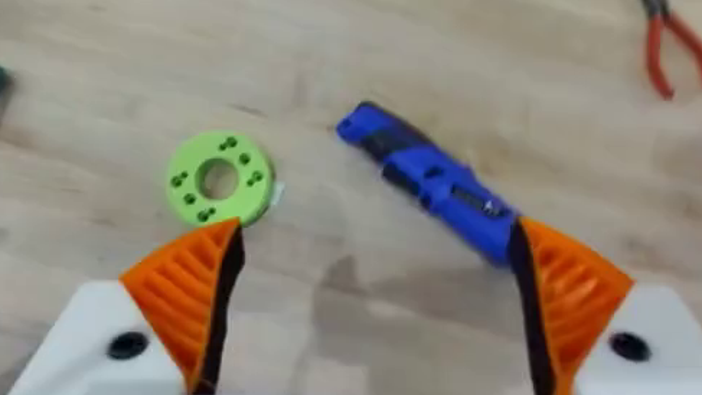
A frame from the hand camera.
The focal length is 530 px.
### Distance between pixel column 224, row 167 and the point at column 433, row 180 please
About 185 millimeters.

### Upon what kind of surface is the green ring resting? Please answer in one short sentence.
The green ring is resting on a light wooden surface.

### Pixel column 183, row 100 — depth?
About 488 millimeters.

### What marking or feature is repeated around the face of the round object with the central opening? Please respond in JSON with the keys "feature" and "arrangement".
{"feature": "small dark holes", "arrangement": "spaced around the central opening"}

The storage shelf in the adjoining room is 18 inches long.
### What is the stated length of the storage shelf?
18 inches

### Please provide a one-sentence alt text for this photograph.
A gripper with orange fingers is positioned above a wooden surface holding a blue tool, a green ring and a red-handled tool.

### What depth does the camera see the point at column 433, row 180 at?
About 431 millimeters.

